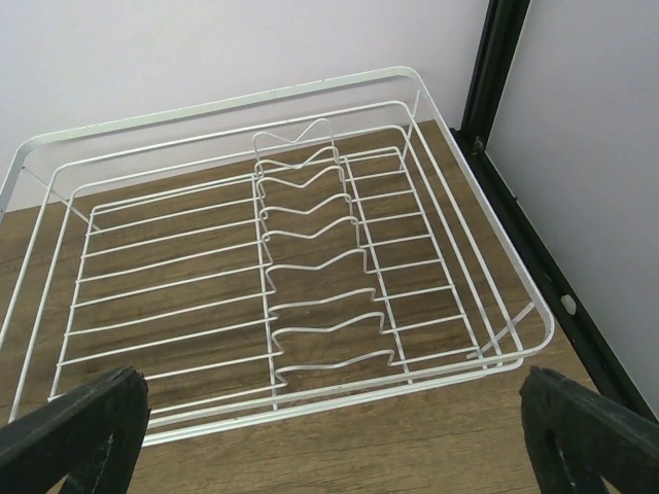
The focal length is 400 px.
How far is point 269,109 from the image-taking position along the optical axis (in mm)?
473

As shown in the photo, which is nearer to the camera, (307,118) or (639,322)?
(639,322)

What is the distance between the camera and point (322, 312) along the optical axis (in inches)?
15.26

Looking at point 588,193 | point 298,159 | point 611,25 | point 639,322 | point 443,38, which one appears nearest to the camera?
point 611,25

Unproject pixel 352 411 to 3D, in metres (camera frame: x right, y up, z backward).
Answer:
(0.021, -0.137, -0.333)

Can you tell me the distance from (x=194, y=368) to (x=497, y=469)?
265mm

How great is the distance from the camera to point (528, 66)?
16.39 inches

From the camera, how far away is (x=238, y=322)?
15.34 inches

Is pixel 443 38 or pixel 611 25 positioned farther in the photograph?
pixel 443 38

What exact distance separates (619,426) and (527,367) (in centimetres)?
30.9

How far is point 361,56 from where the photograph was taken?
0.442 m

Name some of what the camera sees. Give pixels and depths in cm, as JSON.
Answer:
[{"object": "black rail", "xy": [535, 258], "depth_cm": 44.8}]

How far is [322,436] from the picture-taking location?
1.062ft

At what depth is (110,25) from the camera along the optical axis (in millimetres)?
366

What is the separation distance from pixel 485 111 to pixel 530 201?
131 mm

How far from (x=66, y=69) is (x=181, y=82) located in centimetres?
10.7

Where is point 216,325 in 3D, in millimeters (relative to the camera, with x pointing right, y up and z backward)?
(-108, -77, -390)

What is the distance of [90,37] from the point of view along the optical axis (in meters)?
0.370
